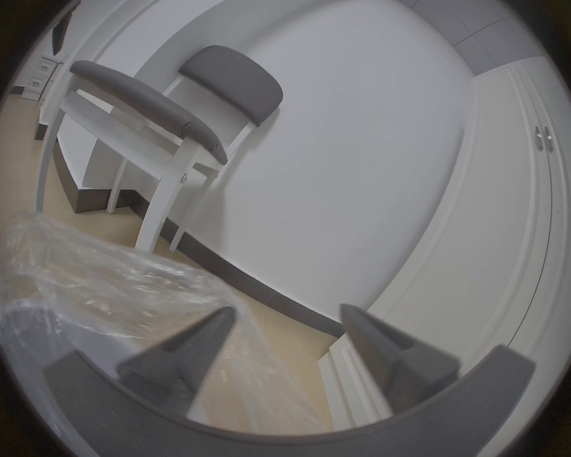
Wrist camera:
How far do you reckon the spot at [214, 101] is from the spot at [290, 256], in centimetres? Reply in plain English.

In the real scene, the spot at [214, 101] and the spot at [290, 256] are separated by 71.0 cm, point to point.

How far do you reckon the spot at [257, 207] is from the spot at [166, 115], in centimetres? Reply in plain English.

In the real scene, the spot at [257, 207] and the spot at [166, 115] are separated by 45.9 cm, point to point.

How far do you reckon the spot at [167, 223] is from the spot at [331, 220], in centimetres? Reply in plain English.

In the real scene, the spot at [167, 223] and the spot at [331, 220] are separated by 69.1 cm, point to point.

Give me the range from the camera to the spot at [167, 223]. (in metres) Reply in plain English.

The spot at [167, 223] lies at roughly 0.558 m from the camera.

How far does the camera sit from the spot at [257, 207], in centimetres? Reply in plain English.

Measured from the camera, the spot at [257, 207] is 58.3 cm away.

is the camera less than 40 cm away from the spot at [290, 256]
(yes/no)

No.

